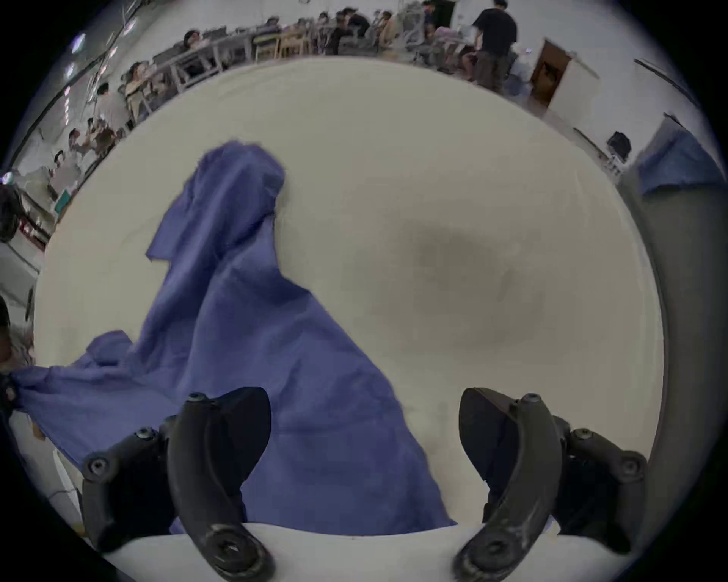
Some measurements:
1. Camera-to-spot at <267, 168> range?
[a] 322 millimetres
[b] 188 millimetres
[c] 950 millimetres
[d] 553 millimetres
b
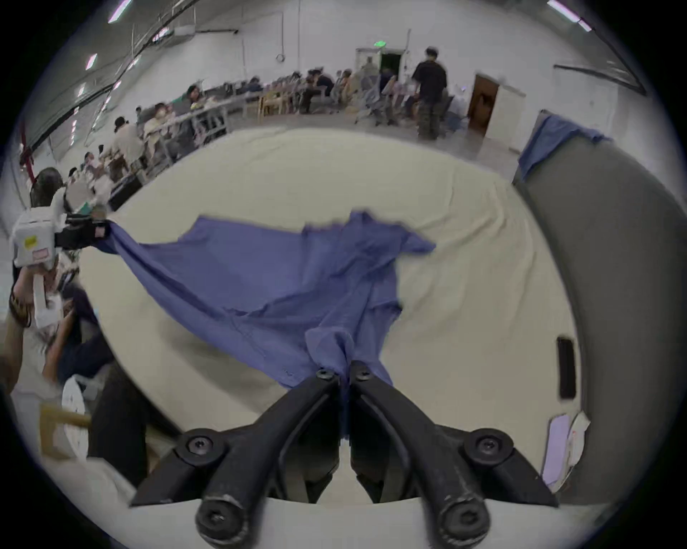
2. Camera-to-spot at <349, 177> range?
[a] 654 millimetres
[b] 367 millimetres
a
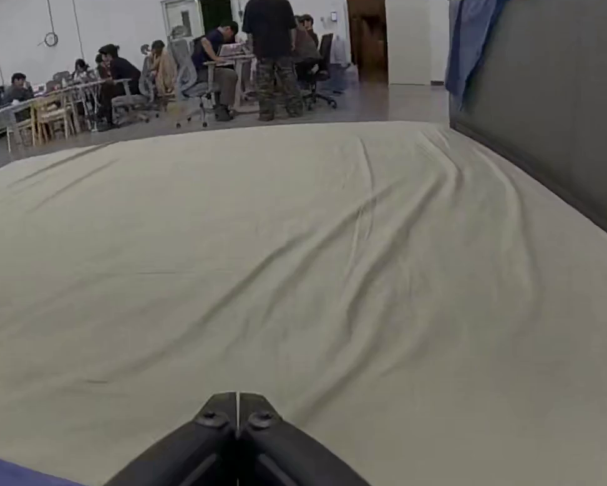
3. Camera-to-spot at <50, 141> range?
[a] 2645 millimetres
[b] 4376 millimetres
b
